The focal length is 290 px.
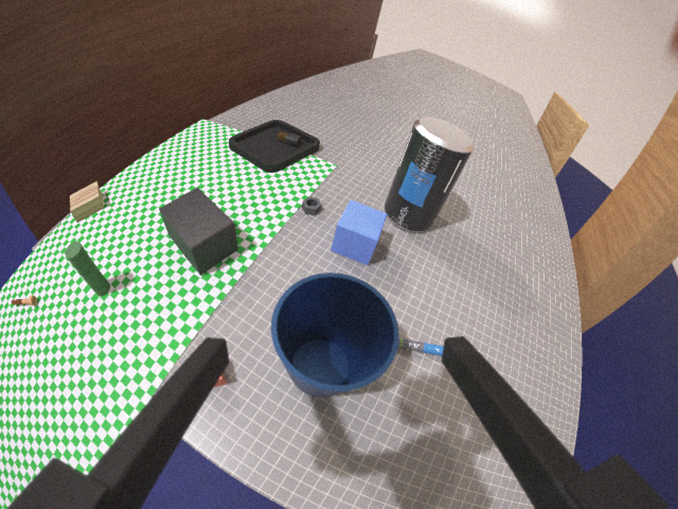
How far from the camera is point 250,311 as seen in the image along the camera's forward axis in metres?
0.238

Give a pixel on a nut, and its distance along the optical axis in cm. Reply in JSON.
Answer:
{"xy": [311, 203], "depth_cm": 32.8}

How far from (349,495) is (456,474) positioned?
0.090 metres

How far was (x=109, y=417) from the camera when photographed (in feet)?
0.494

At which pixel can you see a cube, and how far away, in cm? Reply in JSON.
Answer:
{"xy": [358, 232], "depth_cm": 26.2}

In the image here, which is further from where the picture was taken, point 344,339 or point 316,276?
point 344,339

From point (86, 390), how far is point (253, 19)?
3.241ft

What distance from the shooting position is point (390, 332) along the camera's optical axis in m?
0.163

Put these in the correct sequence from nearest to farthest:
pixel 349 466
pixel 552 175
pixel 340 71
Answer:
1. pixel 349 466
2. pixel 552 175
3. pixel 340 71

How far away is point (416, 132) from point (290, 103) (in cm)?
35.1

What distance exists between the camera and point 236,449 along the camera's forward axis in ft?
0.547

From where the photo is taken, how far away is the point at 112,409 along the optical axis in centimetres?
15.5

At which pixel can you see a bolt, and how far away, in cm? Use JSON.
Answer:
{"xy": [27, 301], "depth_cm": 17.1}

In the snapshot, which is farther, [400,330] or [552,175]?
[552,175]

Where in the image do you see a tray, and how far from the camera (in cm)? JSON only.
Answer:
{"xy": [272, 145], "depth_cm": 39.1}

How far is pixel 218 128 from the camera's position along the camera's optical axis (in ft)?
1.343

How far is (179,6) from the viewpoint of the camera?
43.4 cm

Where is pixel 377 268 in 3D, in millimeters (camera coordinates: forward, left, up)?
(291, -39, -15)

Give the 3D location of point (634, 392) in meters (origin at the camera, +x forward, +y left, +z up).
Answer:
(1.002, -1.924, -0.902)

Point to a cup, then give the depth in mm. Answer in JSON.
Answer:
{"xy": [334, 333], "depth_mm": 220}

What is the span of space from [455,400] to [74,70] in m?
0.807

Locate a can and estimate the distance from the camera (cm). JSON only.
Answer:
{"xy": [427, 173], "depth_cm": 26.6}

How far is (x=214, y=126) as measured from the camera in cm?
41.2
